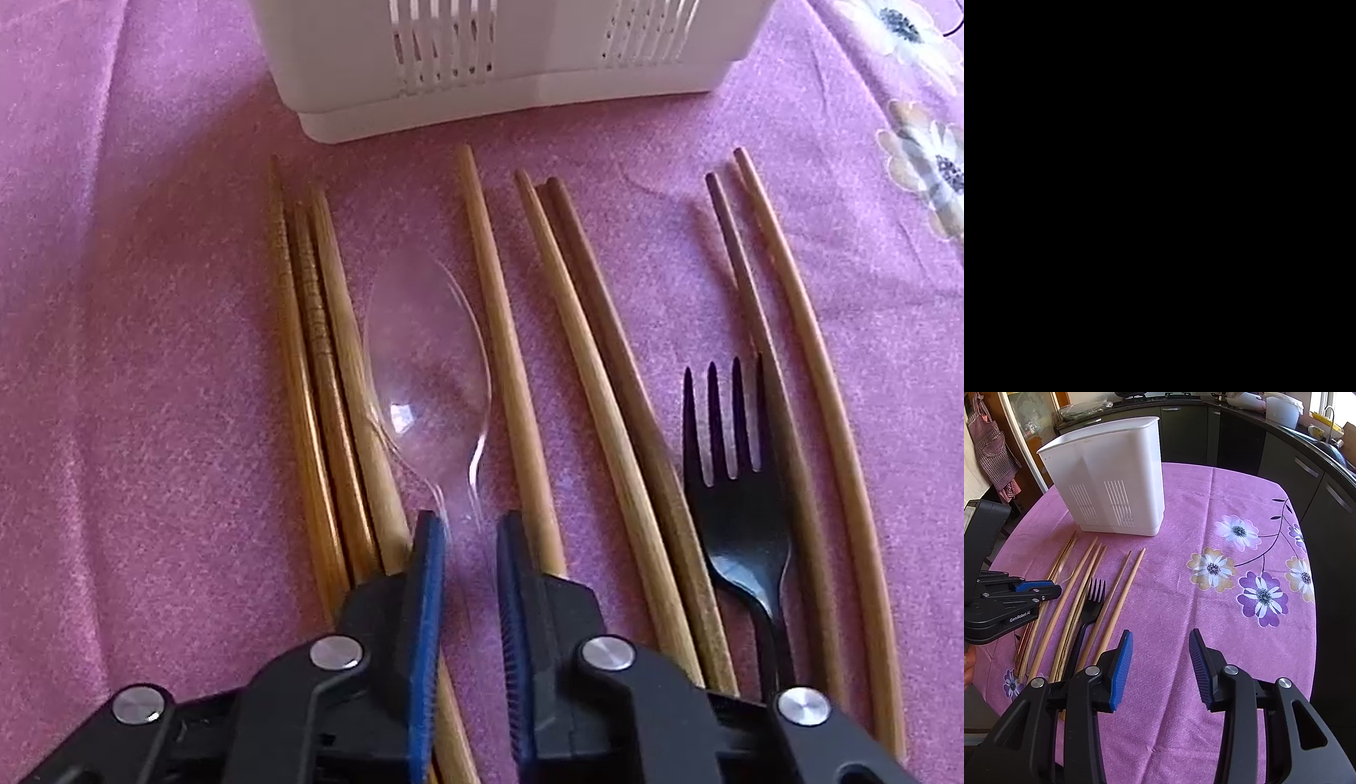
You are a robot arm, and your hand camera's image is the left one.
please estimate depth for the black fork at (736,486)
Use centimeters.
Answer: 13.7
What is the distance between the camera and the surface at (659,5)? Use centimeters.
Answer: 13.1
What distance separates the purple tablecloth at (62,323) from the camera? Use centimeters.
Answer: 14.6
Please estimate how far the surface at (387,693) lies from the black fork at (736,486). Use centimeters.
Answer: 9.5
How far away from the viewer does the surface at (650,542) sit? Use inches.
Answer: 5.2
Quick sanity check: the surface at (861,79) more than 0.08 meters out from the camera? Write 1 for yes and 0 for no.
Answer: 1
